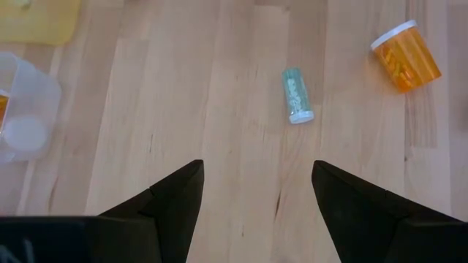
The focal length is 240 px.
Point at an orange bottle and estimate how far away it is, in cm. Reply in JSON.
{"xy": [406, 55], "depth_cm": 25.2}
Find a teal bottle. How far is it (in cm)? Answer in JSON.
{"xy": [297, 95], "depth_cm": 27.6}
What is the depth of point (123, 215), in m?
0.061
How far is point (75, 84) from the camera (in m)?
0.325
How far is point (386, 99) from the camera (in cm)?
27.9
